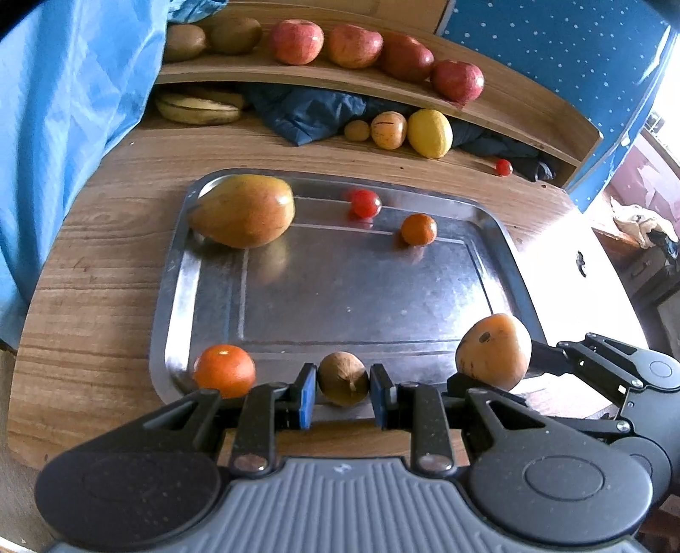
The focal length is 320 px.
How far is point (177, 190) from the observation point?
0.24 m

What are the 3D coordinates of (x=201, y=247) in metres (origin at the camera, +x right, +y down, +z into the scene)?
(-0.103, -0.035, 0.211)

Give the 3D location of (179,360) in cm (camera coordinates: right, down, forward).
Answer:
(-9.6, 3.8, 16.5)

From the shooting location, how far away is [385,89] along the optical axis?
300 mm

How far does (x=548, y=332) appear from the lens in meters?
0.24

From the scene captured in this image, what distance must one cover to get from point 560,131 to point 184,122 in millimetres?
607

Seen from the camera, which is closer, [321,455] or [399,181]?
[321,455]

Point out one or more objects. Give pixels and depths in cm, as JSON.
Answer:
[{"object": "curved wooden shelf", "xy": [424, 91], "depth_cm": 32.8}, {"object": "small brown round fruit", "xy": [343, 379], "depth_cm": 14.2}, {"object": "round orange tangerine", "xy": [225, 369], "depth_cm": 15.0}, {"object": "shiny rectangular metal tray", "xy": [365, 280], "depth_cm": 23.4}, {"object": "yellow lemon", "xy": [430, 132], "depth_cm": 32.0}]

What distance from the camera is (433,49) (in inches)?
13.01

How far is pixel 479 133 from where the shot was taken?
0.37m

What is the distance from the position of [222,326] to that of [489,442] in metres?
0.17

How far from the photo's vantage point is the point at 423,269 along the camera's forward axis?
0.834 ft

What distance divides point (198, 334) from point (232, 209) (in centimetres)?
8.2

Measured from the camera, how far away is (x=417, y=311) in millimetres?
231

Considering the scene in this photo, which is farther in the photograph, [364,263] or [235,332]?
[364,263]

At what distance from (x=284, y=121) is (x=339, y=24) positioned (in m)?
0.17

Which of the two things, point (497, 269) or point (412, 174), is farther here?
point (412, 174)

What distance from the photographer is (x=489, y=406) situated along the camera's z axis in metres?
0.09
